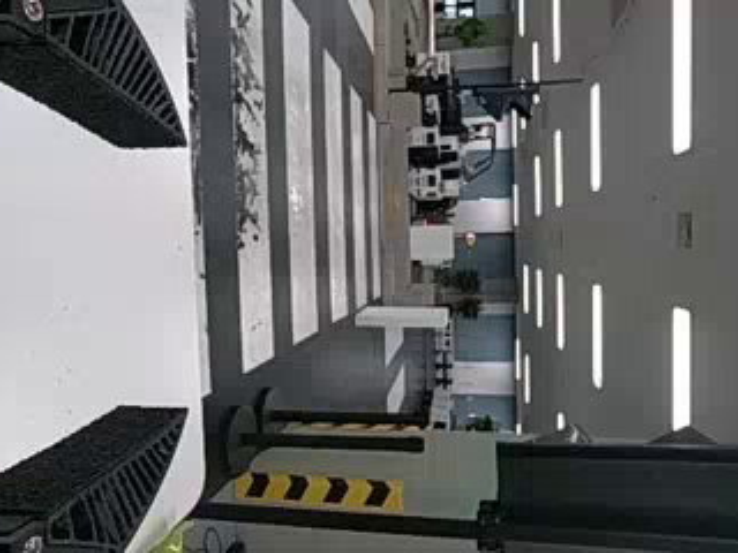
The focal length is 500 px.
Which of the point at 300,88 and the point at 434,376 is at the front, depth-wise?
point at 300,88
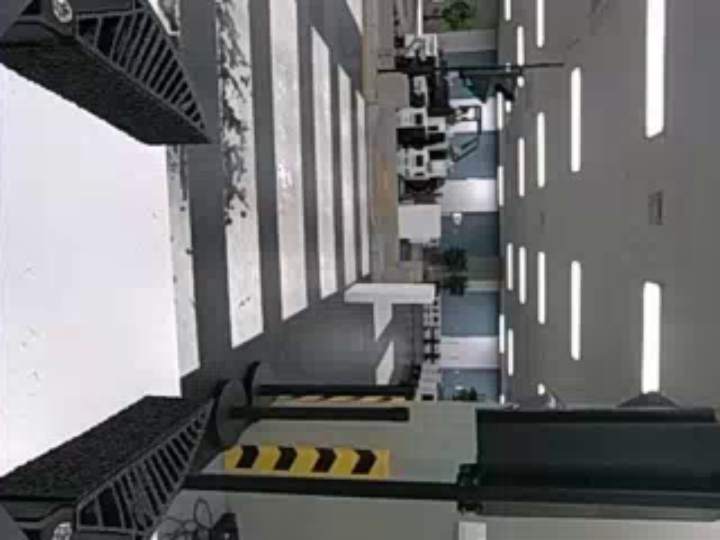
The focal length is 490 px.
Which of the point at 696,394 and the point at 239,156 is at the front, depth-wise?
point at 239,156
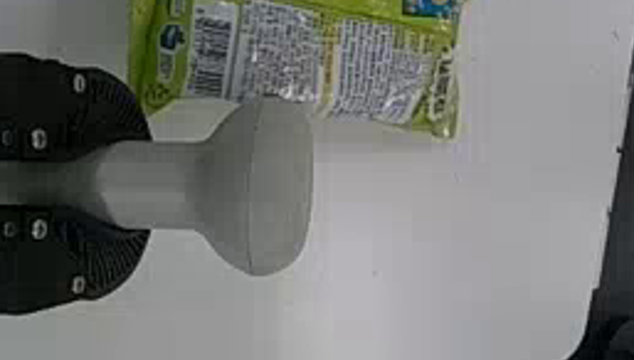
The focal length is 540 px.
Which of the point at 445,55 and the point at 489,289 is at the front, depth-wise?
point at 445,55
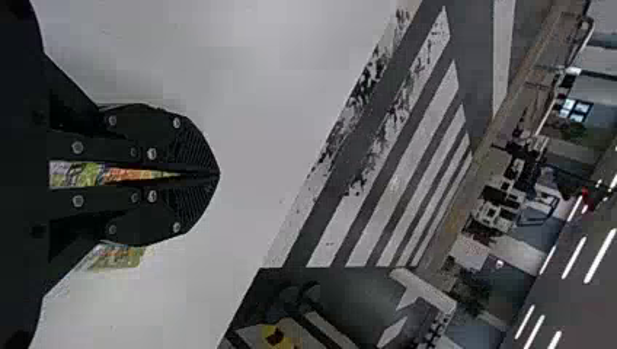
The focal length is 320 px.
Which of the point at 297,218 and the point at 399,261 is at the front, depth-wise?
point at 297,218
